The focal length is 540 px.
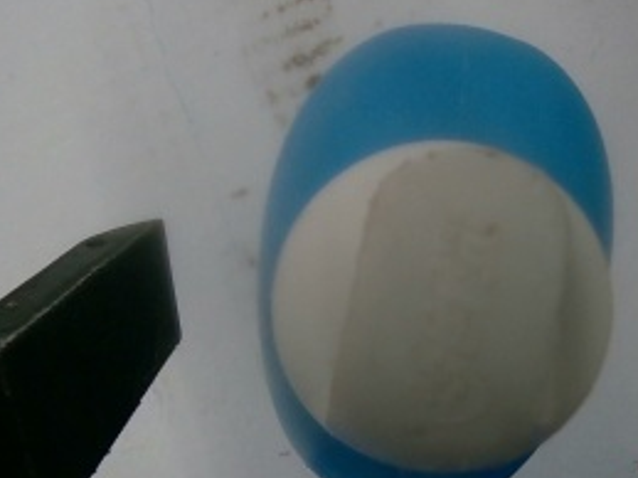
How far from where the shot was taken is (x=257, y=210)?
0.811 ft

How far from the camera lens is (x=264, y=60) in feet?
0.775

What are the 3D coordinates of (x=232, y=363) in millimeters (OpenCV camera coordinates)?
(-40, 59, 261)

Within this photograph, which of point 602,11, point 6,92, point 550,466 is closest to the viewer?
point 602,11

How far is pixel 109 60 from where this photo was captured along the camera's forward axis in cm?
24.9

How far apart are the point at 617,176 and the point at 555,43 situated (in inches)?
2.47

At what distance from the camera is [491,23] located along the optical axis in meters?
0.216

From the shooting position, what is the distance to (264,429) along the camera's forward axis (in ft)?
0.864

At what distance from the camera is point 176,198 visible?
25.3cm

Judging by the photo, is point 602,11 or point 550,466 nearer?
point 602,11

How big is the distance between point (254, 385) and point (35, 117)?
0.160 m

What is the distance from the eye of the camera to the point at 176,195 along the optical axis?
0.253 m

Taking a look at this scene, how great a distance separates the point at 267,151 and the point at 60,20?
11.0cm

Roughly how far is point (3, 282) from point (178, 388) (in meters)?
0.099

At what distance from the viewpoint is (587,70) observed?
8.34 inches

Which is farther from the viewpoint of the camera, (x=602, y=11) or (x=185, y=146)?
(x=185, y=146)

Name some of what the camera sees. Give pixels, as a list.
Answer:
- upright bottle (439, 296)

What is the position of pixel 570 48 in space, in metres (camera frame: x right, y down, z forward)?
(0.106, -0.081, 0.212)
